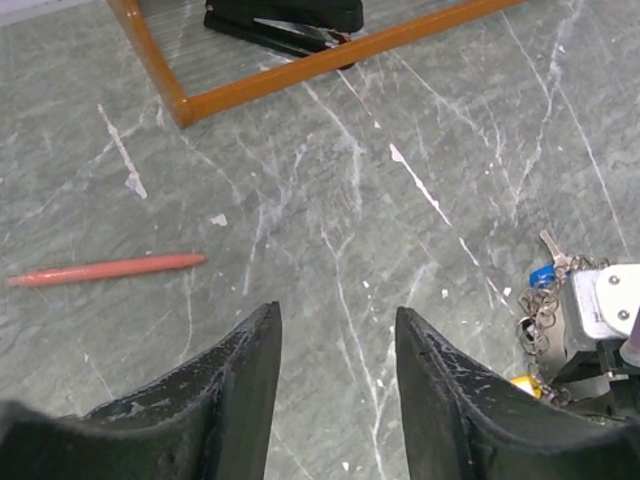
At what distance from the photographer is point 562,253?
18.52 inches

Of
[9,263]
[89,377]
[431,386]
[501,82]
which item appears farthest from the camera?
[501,82]

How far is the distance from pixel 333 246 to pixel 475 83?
9.82 inches

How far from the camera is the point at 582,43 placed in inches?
23.08

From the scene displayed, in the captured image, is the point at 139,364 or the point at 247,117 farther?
the point at 247,117

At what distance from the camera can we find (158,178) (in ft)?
1.47

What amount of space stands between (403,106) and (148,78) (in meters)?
0.25

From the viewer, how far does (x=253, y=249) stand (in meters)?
0.43

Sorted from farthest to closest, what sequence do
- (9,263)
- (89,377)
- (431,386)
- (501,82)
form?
1. (501,82)
2. (9,263)
3. (89,377)
4. (431,386)

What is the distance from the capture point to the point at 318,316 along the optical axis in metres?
0.42

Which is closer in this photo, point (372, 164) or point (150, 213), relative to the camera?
point (150, 213)

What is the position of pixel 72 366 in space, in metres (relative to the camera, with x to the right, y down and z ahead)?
(-0.182, 0.093, 0.378)

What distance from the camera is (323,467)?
0.37m

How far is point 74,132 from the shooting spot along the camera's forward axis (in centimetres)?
45.4

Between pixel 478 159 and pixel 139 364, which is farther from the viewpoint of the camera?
pixel 478 159

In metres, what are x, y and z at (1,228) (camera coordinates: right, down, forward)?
(-0.252, -0.009, 0.413)

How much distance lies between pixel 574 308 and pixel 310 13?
1.154 ft

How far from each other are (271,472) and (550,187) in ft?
1.21

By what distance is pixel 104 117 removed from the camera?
46.4 centimetres

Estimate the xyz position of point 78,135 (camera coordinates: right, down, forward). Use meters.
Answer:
(-0.210, -0.091, 0.454)

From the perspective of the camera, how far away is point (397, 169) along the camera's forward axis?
48.3 cm

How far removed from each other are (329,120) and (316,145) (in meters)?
0.03

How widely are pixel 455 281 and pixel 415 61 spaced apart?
245 millimetres
